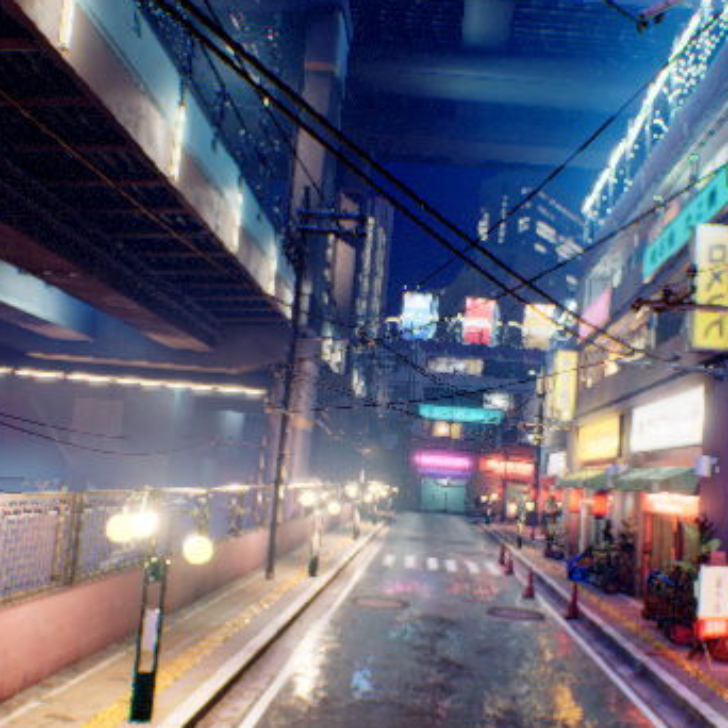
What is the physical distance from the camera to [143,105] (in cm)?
1566

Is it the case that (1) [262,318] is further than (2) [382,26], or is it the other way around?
(2) [382,26]

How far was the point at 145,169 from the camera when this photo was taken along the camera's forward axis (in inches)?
692

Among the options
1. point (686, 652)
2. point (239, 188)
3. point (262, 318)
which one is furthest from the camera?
point (262, 318)

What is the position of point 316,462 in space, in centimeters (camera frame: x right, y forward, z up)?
(-306, 4598, -684)

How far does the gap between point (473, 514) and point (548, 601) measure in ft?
143

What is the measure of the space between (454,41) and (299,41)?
8.27 m

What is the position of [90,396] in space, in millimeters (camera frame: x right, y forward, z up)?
(-16248, 42901, -2232)

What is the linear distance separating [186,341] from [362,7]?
63.7 feet

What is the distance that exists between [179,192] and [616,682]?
48.4 feet

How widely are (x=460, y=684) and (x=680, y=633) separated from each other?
531cm

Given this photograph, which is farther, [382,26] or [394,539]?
[382,26]

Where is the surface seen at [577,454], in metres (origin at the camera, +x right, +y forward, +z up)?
(8.58, 26.19, -3.65)

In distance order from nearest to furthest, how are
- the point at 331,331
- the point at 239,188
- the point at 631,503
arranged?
the point at 631,503, the point at 239,188, the point at 331,331

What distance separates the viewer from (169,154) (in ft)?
56.1

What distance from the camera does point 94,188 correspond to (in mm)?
18573

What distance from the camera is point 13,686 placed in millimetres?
7528

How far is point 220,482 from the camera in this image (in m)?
51.7

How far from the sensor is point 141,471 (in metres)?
41.8

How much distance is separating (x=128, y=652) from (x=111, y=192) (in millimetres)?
12804

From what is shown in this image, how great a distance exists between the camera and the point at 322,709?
8.23 metres

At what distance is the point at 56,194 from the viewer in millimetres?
18923

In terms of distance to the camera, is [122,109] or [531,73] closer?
[122,109]
